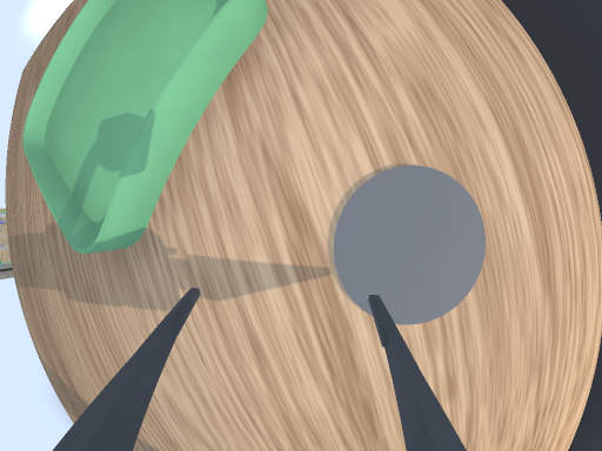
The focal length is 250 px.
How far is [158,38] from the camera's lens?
171 mm

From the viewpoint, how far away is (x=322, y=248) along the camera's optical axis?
0.149 m

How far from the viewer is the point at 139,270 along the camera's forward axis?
0.594 ft

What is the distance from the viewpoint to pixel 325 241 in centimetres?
14.9

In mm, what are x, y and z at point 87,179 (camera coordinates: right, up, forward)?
(-219, 48, 192)

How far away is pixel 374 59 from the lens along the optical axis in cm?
13.8

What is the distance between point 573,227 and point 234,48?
0.282 m

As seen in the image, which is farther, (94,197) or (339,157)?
(94,197)

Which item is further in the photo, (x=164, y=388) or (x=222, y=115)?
(x=164, y=388)

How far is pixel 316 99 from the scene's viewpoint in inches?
5.77

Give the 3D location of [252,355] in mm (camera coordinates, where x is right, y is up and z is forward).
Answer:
(-35, -92, 162)

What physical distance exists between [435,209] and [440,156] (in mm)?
33

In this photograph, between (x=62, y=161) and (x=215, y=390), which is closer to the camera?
(x=215, y=390)

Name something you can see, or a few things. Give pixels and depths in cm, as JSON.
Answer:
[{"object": "coaster", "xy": [409, 243], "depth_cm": 13.5}, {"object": "tray", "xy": [116, 103], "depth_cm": 18.2}]

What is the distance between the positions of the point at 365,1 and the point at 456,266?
0.199m

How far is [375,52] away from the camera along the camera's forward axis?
0.137 meters

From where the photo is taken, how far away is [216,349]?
0.550 feet

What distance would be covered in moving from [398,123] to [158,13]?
0.272m
